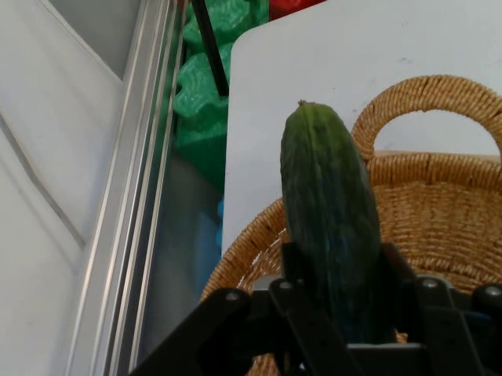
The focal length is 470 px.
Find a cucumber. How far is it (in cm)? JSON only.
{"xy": [329, 227], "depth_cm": 15.6}
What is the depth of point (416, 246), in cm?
34.1
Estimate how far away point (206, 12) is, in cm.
57.6
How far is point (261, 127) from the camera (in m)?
0.505
